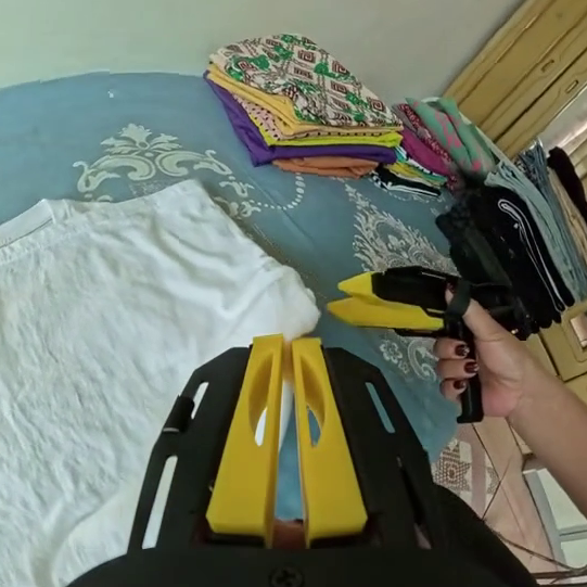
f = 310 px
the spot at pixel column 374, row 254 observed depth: 0.49 meters
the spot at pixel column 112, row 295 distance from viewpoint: 0.26 meters
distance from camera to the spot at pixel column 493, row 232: 0.62 meters
